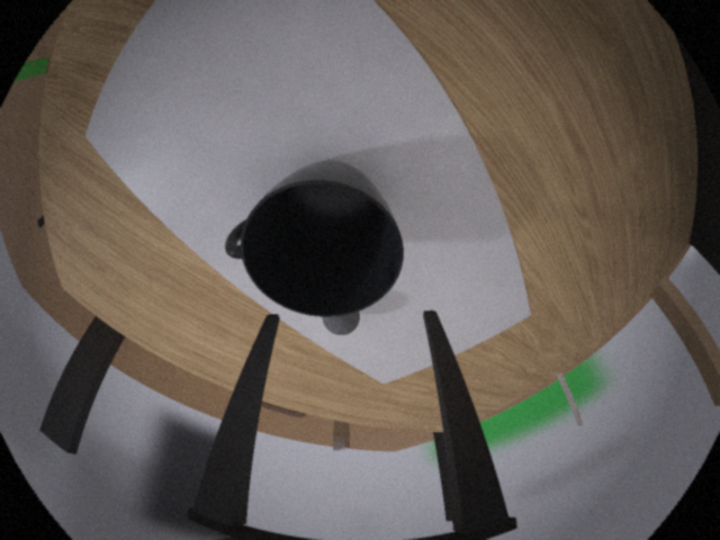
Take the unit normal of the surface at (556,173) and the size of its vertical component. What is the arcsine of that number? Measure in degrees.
90 deg
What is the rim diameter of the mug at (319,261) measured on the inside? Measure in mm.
96mm
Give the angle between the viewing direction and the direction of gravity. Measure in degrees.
38 deg
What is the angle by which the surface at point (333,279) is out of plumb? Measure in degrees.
6 deg
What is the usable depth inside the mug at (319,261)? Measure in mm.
84mm
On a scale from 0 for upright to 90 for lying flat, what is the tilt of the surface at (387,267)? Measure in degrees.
3 deg
